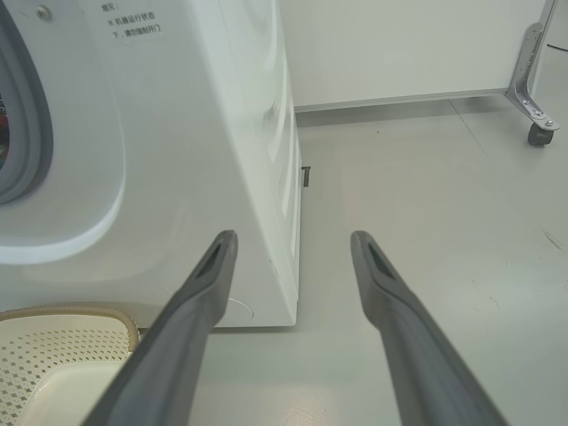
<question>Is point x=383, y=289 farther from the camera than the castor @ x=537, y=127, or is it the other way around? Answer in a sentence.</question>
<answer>Checking point x=383, y=289 against the castor @ x=537, y=127, the farther from the camera turns out to be the castor @ x=537, y=127.</answer>
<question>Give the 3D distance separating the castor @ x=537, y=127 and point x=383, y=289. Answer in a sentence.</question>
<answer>The straight-line distance between the castor @ x=537, y=127 and point x=383, y=289 is 794mm.</answer>
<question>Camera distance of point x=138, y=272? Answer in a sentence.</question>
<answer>The camera's distance to point x=138, y=272 comes out to 318mm.</answer>
